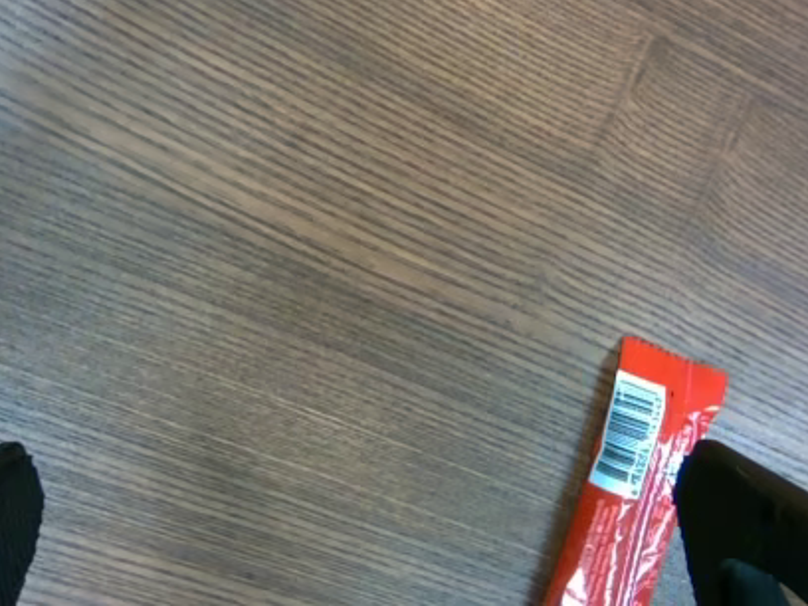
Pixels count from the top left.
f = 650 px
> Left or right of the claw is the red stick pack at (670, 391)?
Right
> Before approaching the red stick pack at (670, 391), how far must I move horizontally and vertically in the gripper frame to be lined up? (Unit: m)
Right 0.088 m, down 0.044 m
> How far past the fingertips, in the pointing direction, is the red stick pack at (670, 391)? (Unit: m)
0.075 m
